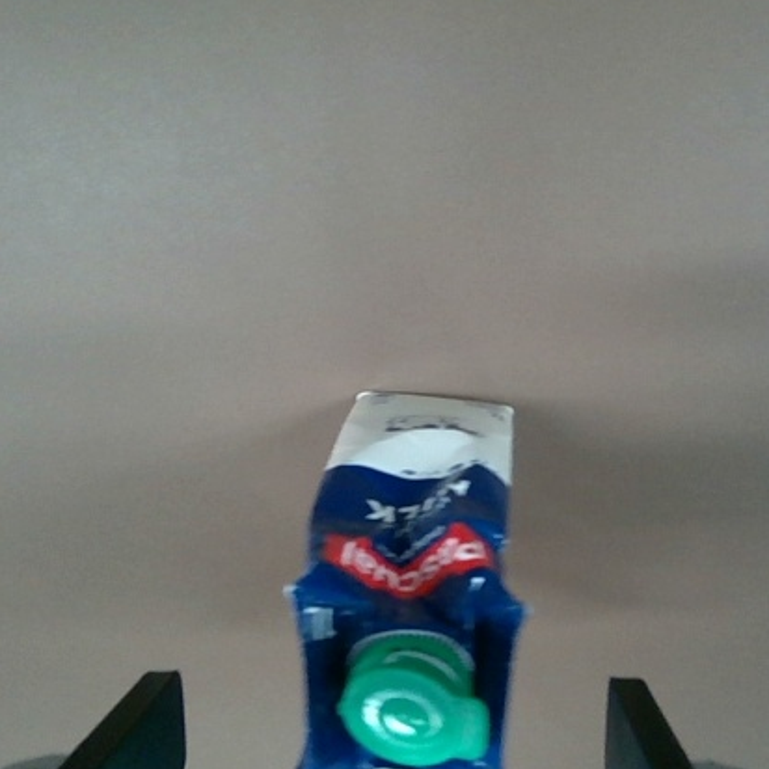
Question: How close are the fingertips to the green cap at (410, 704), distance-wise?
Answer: 4 mm

